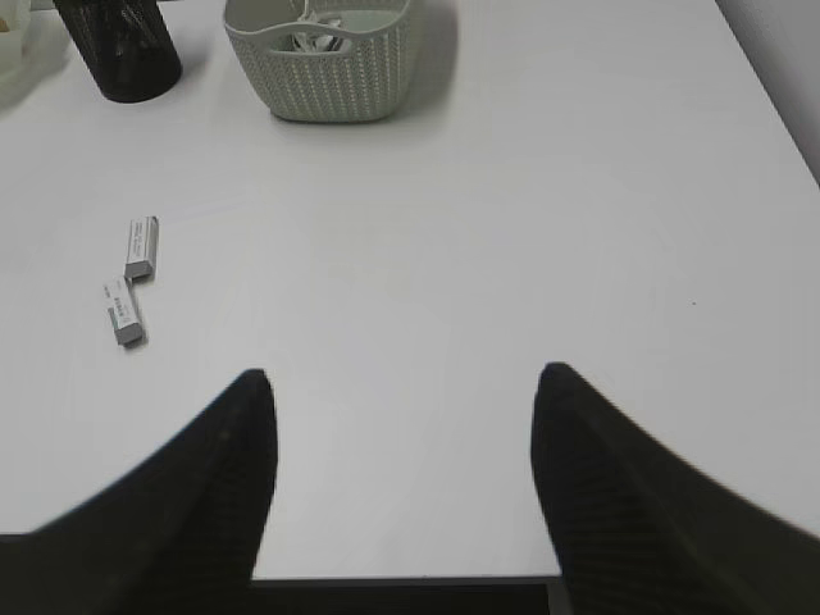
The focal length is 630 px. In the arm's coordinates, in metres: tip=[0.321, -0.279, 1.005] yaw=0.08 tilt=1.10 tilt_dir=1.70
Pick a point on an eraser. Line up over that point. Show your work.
Eraser: at (141, 262)
Going straight down, the gripper lands: below the image
Error right in the image: about -0.200 m
Error up in the image: about 0.235 m
Image right, in the arm's axes = (cos(yaw), sin(yaw)) = (cos(0.08), sin(0.08)) = (0.997, 0.080)
Image up, in the arm's axes = (-sin(yaw), cos(yaw)) = (-0.080, 0.997)
Move = error right * image right + error up * image up = -0.200 * (0.997, 0.080) + 0.235 * (-0.080, 0.997) = (-0.218, 0.218) m
New position = tip + move = (0.321, -0.279) + (-0.218, 0.218) = (0.103, -0.061) m
Length of the move = sqrt((-0.218)^2 + 0.218^2) = 0.308 m
Lined up before the move (within 0.02 m)? 0.308 >= 0.02, so no
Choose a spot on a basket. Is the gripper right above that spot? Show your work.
Basket: at (356, 82)
Going straight down, the gripper lands: below the image
Error right in the image: about -0.048 m
Error up in the image: about 0.374 m
Image right, in the arm's axes = (cos(yaw), sin(yaw)) = (cos(0.08), sin(0.08)) = (0.997, 0.080)
Image up, in the arm's axes = (-sin(yaw), cos(yaw)) = (-0.080, 0.997)
Move = error right * image right + error up * image up = -0.048 * (0.997, 0.080) + 0.374 * (-0.080, 0.997) = (-0.078, 0.369) m
New position = tip + move = (0.321, -0.279) + (-0.078, 0.369) = (0.243, 0.090) m
Length of the move = sqrt((-0.078)^2 + 0.369^2) = 0.377 m
Lined up (within 0.02 m)? 0.377 >= 0.02, so no
